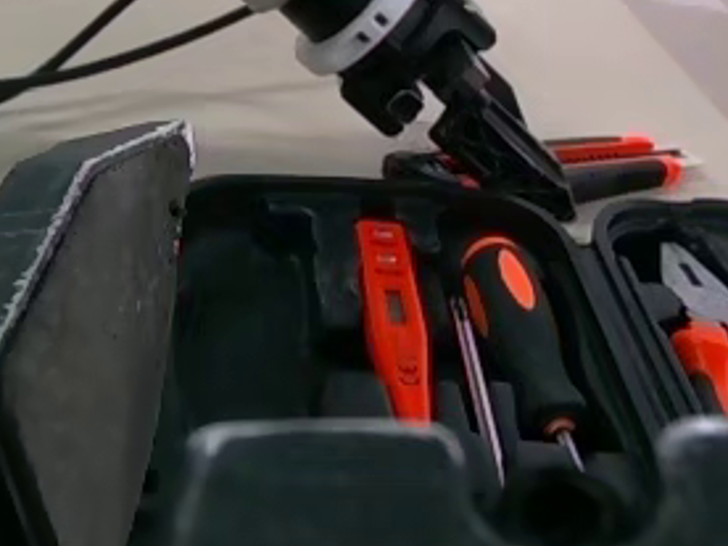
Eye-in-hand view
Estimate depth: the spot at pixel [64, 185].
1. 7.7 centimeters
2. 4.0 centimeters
1
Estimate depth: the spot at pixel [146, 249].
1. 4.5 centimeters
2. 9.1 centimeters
2
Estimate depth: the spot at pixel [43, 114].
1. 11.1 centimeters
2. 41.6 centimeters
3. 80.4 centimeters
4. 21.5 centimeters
2
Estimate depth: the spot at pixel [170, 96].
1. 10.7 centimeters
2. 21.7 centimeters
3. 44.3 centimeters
3
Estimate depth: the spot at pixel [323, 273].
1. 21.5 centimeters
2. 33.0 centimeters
2
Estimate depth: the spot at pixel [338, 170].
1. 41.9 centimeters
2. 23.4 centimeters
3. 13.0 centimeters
1
